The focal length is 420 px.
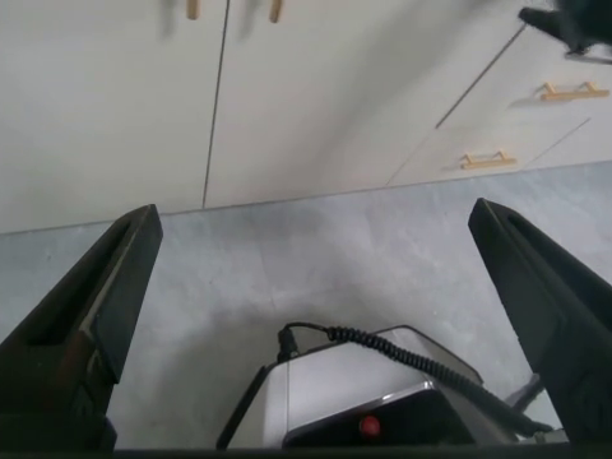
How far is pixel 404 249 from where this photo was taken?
101.5 centimetres

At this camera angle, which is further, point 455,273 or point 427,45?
point 455,273

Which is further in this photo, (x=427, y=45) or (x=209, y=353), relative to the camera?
(x=209, y=353)

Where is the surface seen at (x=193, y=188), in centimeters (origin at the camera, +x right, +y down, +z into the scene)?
(-19.6, -7.2, 72.5)

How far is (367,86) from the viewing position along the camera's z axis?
23.93 inches

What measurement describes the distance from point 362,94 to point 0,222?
23.34 inches

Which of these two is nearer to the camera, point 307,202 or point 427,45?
point 427,45

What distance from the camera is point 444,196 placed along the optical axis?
3.635ft

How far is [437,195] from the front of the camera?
1104 millimetres

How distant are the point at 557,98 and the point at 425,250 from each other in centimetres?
41.7

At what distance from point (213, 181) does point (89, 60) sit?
12.66 inches

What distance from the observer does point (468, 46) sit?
23.38 inches

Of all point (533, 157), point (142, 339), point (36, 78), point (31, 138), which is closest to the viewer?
point (36, 78)

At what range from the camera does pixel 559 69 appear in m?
0.722

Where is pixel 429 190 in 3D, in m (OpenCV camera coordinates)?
(0.320, -0.100, 1.102)

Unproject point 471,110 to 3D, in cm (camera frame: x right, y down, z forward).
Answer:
(29.6, -21.3, 76.2)

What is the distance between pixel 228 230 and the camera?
0.898 metres

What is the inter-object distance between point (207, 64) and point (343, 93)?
21.2cm

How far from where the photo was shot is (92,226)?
817 millimetres

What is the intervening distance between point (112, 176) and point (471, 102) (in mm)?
606

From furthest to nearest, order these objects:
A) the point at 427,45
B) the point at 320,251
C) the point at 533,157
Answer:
the point at 533,157 → the point at 320,251 → the point at 427,45

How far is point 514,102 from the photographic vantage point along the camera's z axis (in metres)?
0.787

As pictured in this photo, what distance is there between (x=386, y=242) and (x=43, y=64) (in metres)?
0.777
